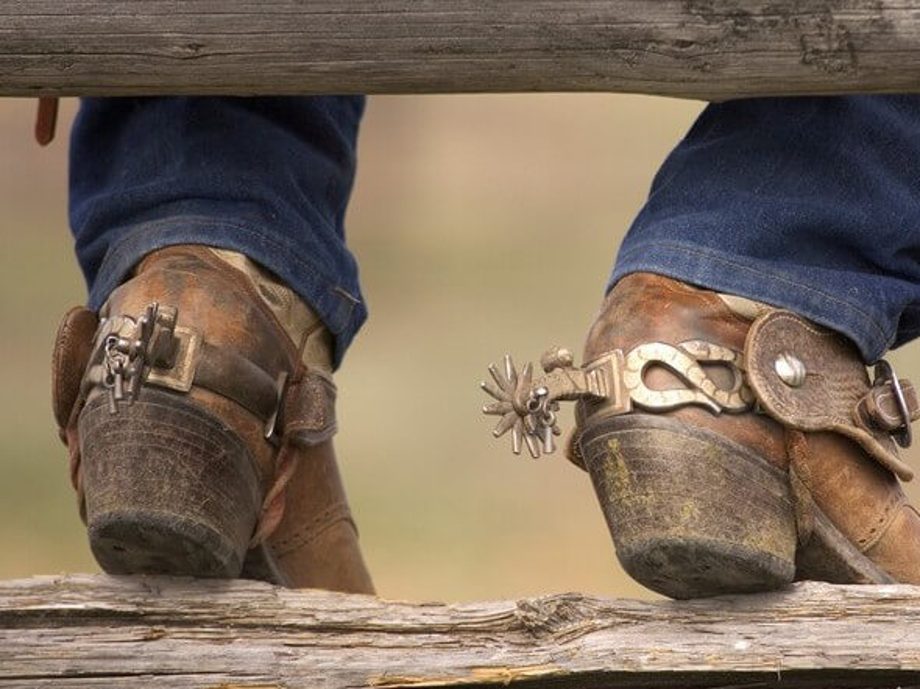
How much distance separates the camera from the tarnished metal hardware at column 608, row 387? The depth is 116.7 cm.
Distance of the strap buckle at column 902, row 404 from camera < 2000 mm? Yes.
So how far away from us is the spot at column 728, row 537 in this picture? I'd estimate 114.7 cm.
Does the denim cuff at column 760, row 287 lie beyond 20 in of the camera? Yes.
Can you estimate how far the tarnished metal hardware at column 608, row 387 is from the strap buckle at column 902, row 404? My estimate is 12.7 cm.
